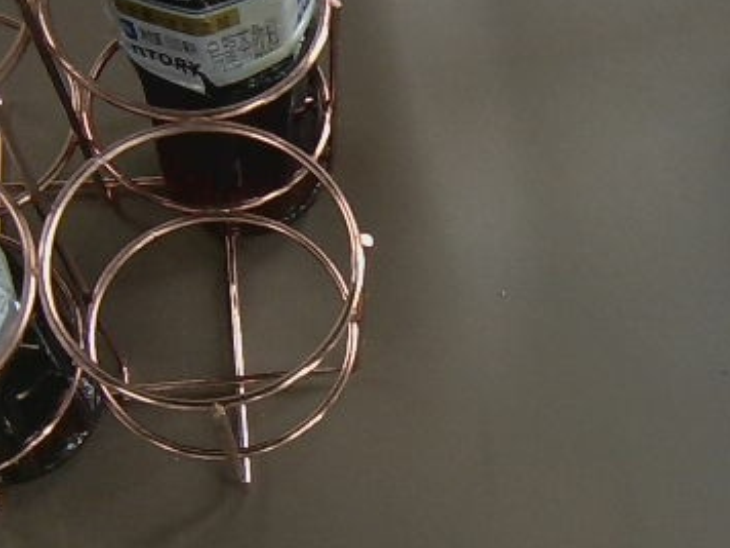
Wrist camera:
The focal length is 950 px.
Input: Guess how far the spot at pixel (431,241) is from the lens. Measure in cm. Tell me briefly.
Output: That's 42 centimetres.
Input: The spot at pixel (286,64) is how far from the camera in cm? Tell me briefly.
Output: 33 centimetres.
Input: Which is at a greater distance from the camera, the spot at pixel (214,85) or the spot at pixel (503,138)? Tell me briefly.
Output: The spot at pixel (503,138) is farther.
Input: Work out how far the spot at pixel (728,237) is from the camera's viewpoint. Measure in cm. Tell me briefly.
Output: Depth: 43 centimetres.
